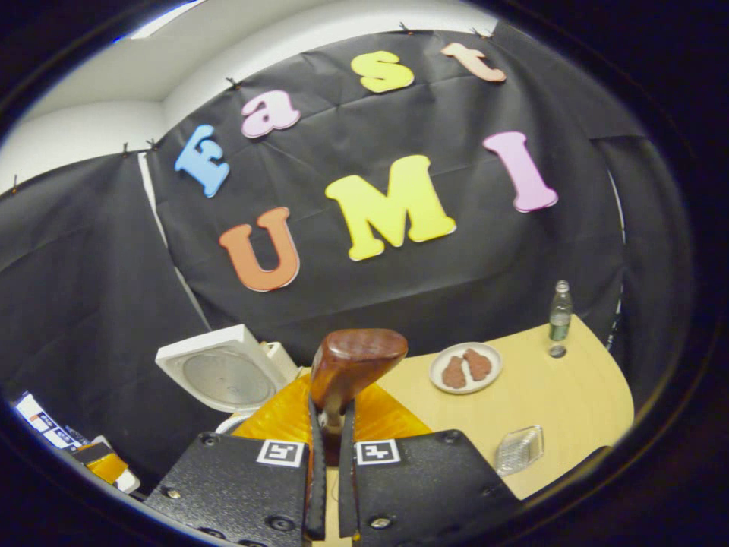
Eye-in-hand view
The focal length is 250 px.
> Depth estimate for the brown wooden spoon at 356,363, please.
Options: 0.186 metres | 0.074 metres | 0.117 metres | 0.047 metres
0.074 metres
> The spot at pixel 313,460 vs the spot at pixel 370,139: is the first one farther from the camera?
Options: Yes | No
No
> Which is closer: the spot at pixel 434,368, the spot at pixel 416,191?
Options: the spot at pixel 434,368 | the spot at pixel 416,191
the spot at pixel 434,368
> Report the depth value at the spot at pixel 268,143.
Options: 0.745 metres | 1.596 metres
0.745 metres
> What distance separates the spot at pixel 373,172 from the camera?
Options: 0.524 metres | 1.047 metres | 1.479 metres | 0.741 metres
0.741 metres
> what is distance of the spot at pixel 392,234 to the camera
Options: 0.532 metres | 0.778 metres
0.778 metres
